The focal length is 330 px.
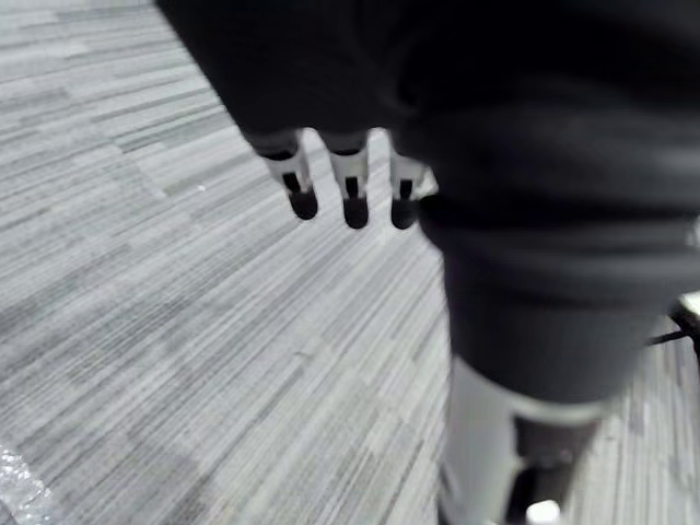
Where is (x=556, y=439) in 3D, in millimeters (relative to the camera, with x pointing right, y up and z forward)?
(44, -38, 75)

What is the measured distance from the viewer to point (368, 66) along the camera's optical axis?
6.1 cm

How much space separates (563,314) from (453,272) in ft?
0.073

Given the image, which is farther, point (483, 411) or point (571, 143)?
point (483, 411)

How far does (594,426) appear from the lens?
0.077 metres

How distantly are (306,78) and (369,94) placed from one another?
1.3 centimetres

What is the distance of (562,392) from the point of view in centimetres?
7.0

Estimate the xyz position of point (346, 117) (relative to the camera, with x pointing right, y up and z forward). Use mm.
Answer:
(-3, 35, 75)

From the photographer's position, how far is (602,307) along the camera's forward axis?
0.060 meters

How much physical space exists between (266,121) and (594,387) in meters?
0.095

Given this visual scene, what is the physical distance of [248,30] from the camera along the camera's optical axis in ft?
0.202

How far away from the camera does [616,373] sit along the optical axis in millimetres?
70

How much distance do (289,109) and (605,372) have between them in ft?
0.291

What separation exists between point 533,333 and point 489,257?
0.060 feet

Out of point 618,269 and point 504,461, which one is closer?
point 618,269

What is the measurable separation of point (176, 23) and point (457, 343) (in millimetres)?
91

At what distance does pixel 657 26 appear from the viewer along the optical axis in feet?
0.134

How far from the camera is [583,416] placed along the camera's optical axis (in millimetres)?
72

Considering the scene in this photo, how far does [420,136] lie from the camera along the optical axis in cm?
6.4

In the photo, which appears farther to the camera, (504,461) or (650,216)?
(504,461)

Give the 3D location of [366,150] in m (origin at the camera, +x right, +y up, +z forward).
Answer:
(0.003, 0.049, 0.131)
